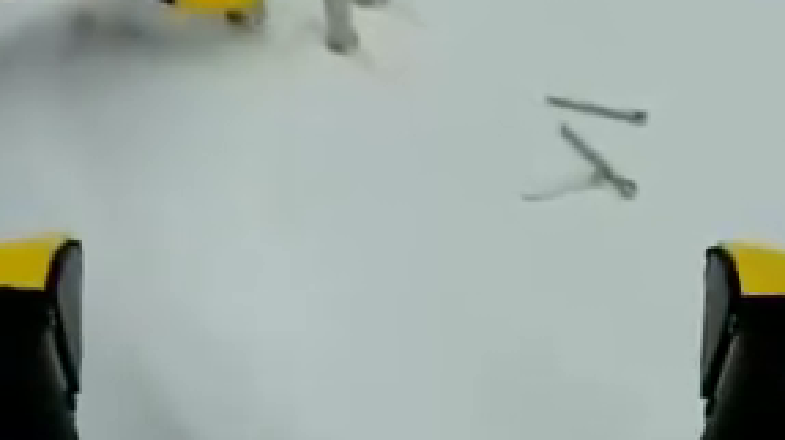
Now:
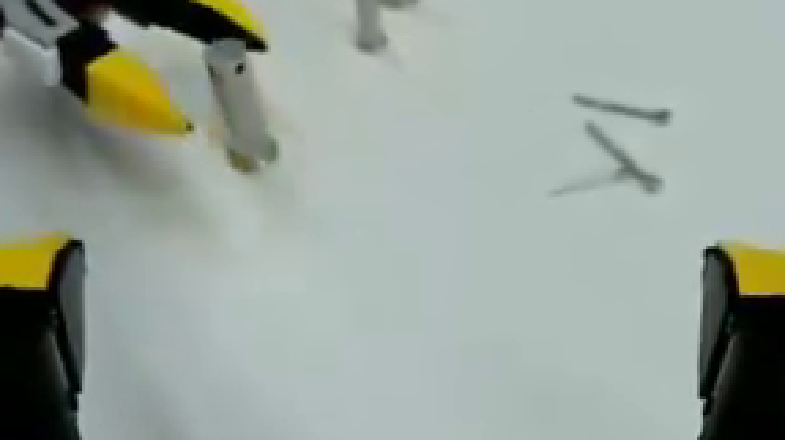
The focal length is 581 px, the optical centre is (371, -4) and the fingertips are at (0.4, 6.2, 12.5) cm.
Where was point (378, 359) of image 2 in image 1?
[358, 366]
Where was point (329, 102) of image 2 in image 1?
[304, 102]
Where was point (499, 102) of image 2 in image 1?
[472, 103]
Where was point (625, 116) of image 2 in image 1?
[600, 117]
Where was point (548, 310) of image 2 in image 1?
[522, 319]
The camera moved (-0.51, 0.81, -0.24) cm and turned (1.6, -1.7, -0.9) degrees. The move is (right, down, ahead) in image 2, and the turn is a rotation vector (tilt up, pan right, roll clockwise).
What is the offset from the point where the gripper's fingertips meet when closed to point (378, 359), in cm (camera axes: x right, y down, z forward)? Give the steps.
Match in image 1: (358, 366)
Lens distortion: too large to triangulate
Estimated depth ~ 17.6 cm
Right of the camera ~ 0.3 cm
Down from the camera ~ 12.8 cm
From the fingertips = (right, down, depth) - fingertips = (0.3, 12.8, 17.6) - (0.4, 6.2, 12.5) = (-0.1, 6.6, 5.1) cm
Between the fingers? no
